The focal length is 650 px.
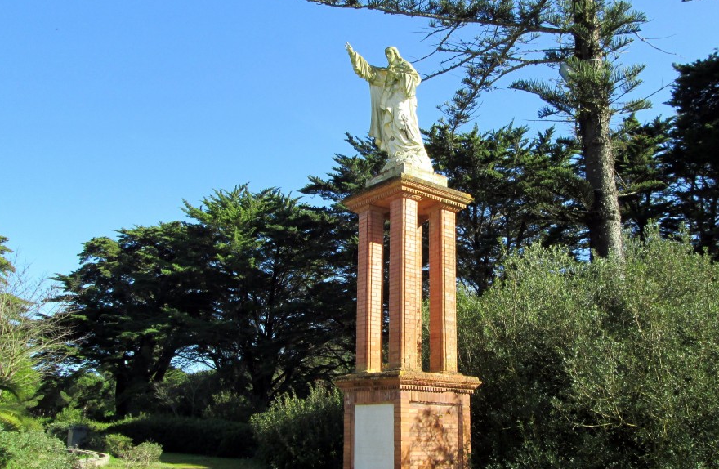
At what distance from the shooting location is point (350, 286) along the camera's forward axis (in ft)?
87.7

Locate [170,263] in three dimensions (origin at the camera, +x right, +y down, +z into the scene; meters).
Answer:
(-9.86, 1.52, 34.14)

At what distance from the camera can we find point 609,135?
47.4ft

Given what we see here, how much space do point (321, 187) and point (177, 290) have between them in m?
12.5

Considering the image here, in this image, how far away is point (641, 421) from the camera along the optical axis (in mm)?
7752

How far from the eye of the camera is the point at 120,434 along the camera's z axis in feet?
92.6

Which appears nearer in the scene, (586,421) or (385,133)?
(586,421)

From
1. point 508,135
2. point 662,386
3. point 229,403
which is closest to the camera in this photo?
point 662,386

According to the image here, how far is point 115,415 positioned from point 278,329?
10704 millimetres

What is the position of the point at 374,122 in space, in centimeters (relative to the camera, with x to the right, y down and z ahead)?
(24, -178, 1037)

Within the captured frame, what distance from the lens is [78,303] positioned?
120ft

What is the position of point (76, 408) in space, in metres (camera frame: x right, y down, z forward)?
(-16.16, 9.97, 37.30)

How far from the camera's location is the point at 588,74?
39.7 feet

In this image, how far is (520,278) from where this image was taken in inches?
404

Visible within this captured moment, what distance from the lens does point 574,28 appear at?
13208mm

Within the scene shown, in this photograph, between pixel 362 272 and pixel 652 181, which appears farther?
pixel 652 181

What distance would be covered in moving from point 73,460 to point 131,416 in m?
15.9

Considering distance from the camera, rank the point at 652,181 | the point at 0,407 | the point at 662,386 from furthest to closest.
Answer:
the point at 652,181 → the point at 0,407 → the point at 662,386

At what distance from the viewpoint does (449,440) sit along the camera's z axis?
8.69m

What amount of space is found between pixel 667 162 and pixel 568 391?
17.0 meters

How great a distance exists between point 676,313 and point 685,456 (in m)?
1.74

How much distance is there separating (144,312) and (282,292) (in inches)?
337

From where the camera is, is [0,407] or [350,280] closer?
[0,407]
